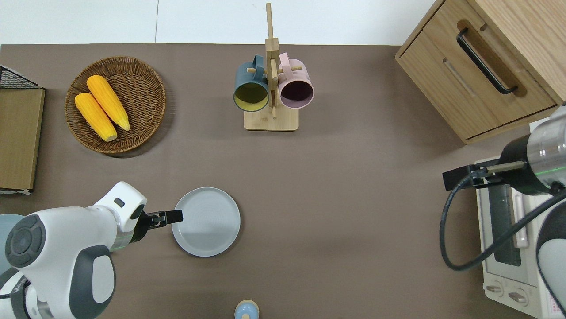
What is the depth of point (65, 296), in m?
0.435
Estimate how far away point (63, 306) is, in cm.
43.4
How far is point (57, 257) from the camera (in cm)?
43.1
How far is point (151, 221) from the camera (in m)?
0.649
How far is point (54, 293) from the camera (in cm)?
43.1
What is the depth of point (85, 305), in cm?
44.5
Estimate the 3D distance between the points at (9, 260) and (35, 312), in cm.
8.7
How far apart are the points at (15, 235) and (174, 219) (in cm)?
28.1
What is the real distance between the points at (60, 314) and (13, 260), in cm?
10.0
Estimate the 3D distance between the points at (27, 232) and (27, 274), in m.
0.058
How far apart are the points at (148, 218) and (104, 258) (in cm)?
15.9
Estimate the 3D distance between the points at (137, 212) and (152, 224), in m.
0.086
